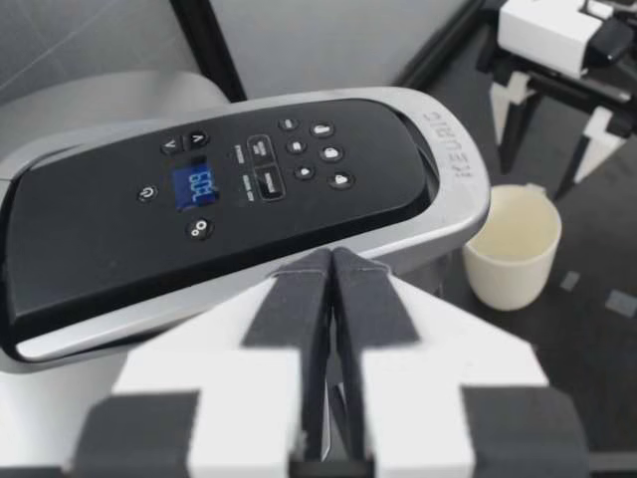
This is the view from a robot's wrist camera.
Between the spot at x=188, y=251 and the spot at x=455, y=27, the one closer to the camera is the spot at x=188, y=251.
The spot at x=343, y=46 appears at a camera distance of 22.9 inches.
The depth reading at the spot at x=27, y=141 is 11.9 inches.
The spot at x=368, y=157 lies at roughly 10.4 inches from the camera.
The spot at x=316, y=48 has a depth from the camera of 21.8 inches.
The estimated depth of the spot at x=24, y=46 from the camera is 14.4 inches.
